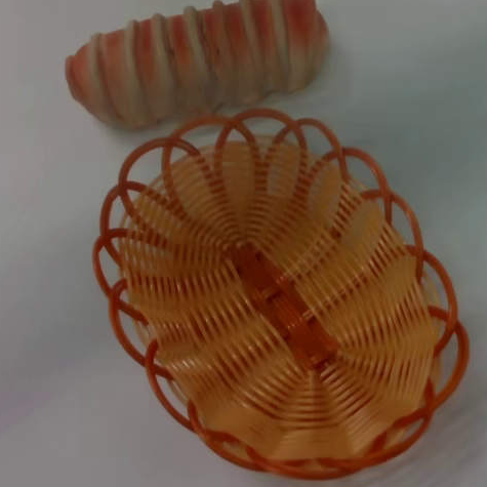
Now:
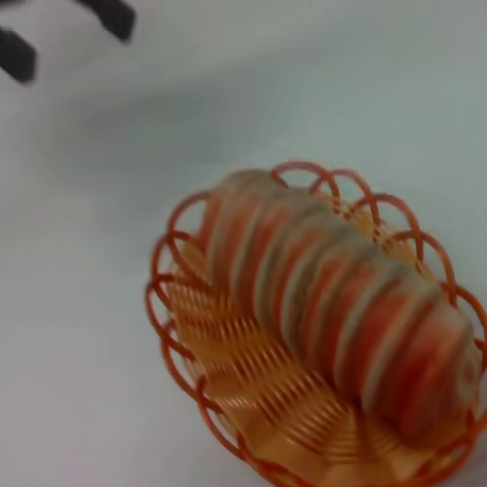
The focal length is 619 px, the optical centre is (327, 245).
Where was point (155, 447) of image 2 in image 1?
[108, 405]
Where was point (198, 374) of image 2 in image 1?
[150, 339]
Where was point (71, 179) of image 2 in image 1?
[19, 111]
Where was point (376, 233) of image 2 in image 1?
[344, 190]
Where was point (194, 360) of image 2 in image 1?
[146, 323]
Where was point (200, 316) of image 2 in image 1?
[154, 272]
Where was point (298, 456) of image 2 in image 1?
[253, 423]
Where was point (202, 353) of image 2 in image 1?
[154, 314]
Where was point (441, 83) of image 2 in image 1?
[421, 16]
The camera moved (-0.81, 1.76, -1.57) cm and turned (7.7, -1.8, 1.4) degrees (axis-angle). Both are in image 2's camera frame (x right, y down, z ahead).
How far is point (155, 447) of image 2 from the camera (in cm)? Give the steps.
Same point in image 1: (108, 405)
Lens distortion: small
Corrected for the turn = (108, 405) rotated by (-7.7, 1.8, -1.4) degrees = (125, 501)
Disparity in y = 501 - 447 = 54 px
Pixels from centre = 501 - 245 = 256 px
Depth = (focal length * move down - pixels from centre * move ahead) / disparity = (619 * 1.76 - 256 * (-1.57)) / 54 = (1089.44 - (-401.92)) / 54 = 1491.36 / 54 = 27.6 cm
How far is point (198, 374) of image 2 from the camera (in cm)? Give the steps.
Same point in image 1: (150, 339)
Lens distortion: small
Corrected for the turn = (150, 339) rotated by (-7.7, 1.8, -1.4) degrees = (169, 429)
Disparity in y = 429 - 374 = 55 px
Pixels from centre = 429 - 245 = 184 px
Depth = (focal length * move down - pixels from centre * move ahead) / disparity = (619 * 1.76 - 184 * (-1.57)) / 55 = (1089.44 - (-288.88)) / 55 = 1378.32 / 55 = 25.1 cm
